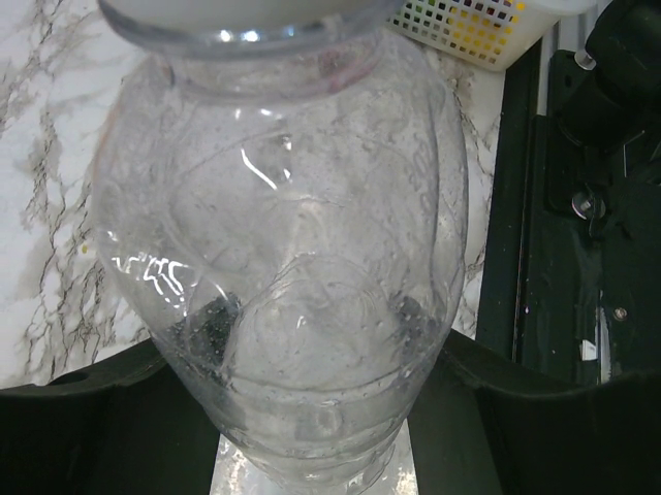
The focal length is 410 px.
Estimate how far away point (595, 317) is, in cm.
32.8
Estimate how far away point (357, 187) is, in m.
0.34
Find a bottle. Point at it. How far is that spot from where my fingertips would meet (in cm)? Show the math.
Where the fingertips would meet: pixel (315, 303), depth: about 14.9 cm
Bottle: pixel (281, 213), depth: about 32.9 cm
Forward = object depth - fingertip depth = 32.9 - 14.9 = 18.0 cm
Right of the fingertips: about -3.6 cm
Down from the fingertips: about -5.0 cm
Straight-line distance = sqrt(forward^2 + right^2 + down^2) = sqrt(18.0^2 + (-3.6)^2 + (-5.0)^2) = 19.0 cm
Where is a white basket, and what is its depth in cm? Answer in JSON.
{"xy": [490, 33], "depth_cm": 36.8}
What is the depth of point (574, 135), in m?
0.38
